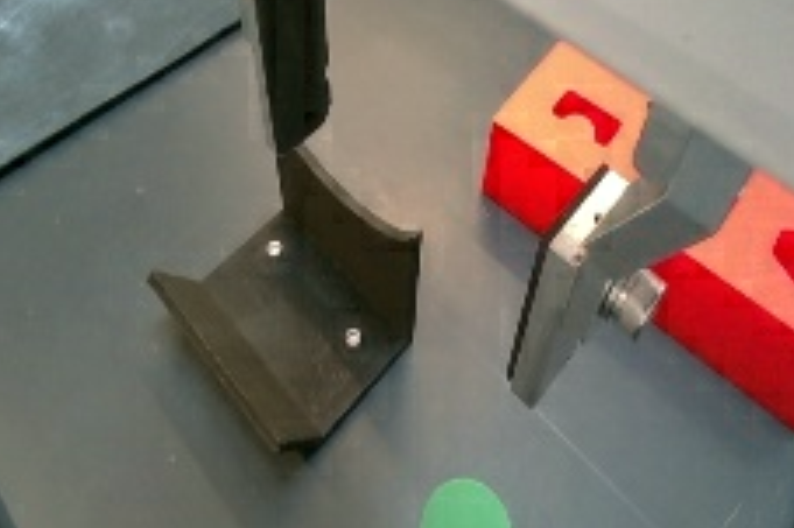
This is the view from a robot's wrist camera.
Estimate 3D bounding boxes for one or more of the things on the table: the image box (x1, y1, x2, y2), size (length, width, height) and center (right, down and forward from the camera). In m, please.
1. black plastic bracket: [150, 150, 423, 451]; [0.119, 0.105, 0.061]; [-0.066, 0.025, 0.317] m

